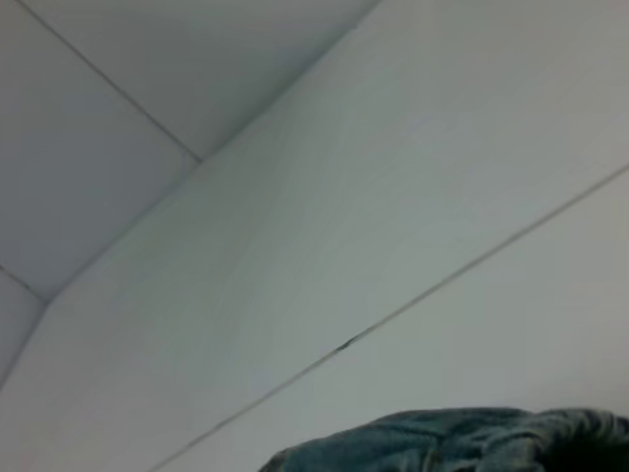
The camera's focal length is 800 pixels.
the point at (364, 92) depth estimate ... 74 cm
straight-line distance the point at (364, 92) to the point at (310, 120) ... 9 cm
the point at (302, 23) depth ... 91 cm
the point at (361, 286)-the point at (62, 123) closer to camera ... the point at (361, 286)
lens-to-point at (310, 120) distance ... 81 cm
